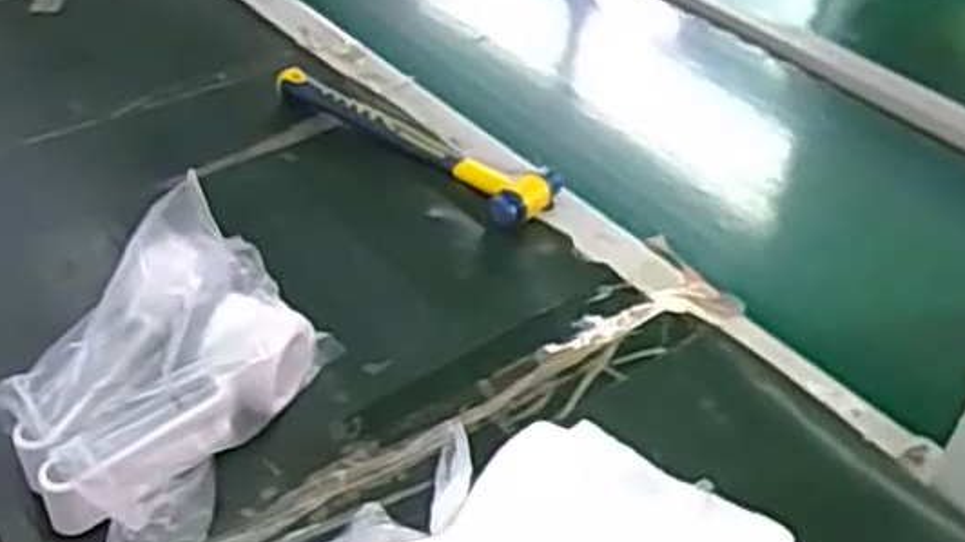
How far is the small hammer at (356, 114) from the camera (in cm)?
81.1
